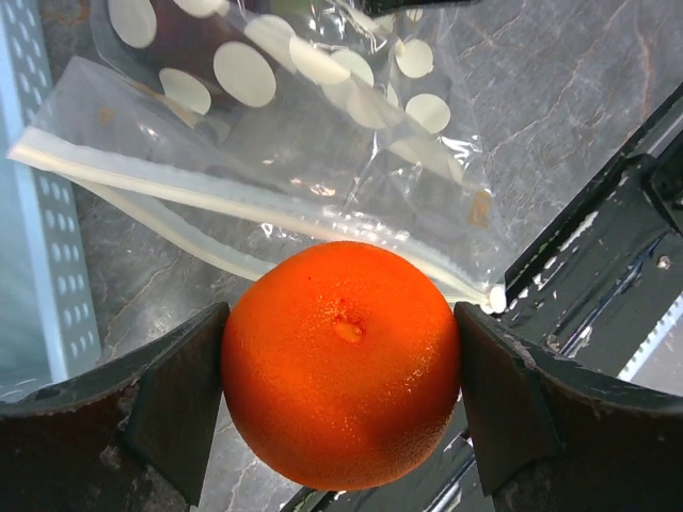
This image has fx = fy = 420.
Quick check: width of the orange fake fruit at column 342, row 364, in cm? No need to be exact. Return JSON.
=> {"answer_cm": 7}
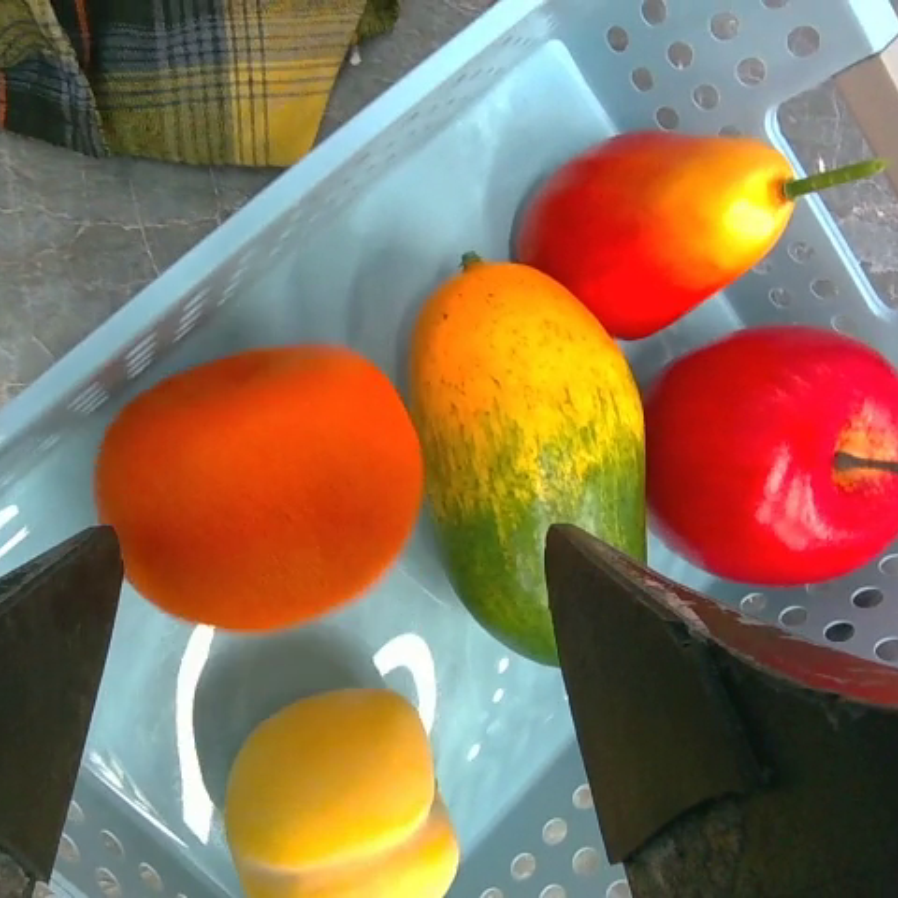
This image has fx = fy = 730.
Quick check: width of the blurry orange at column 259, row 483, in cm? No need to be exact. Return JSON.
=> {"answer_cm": 7}
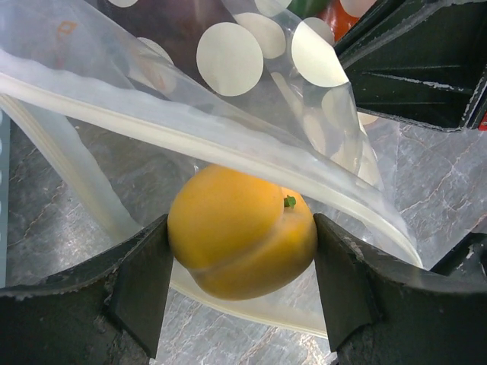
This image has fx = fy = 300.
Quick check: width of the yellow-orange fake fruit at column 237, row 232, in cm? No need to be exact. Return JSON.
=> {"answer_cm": 6}
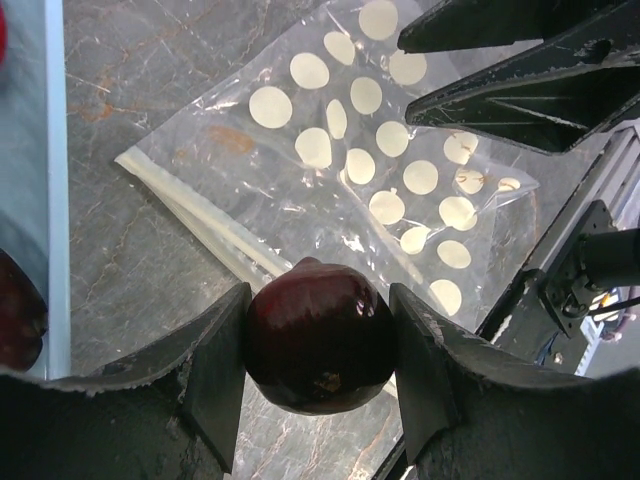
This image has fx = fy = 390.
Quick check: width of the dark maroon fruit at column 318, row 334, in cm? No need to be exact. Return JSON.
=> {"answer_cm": 5}
